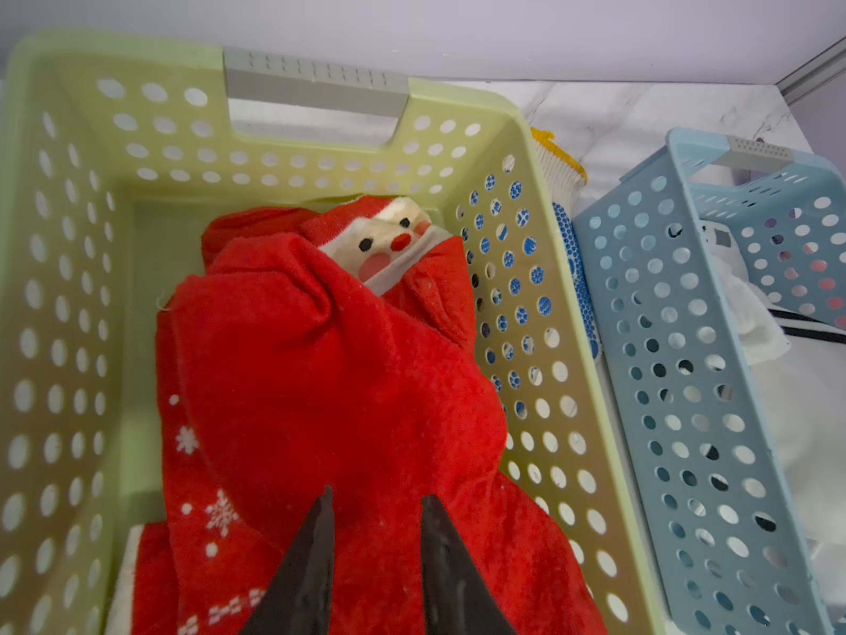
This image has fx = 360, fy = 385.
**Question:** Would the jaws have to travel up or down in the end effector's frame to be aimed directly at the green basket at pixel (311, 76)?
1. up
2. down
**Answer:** 1

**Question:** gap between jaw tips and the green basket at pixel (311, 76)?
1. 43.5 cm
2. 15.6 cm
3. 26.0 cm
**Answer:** 2

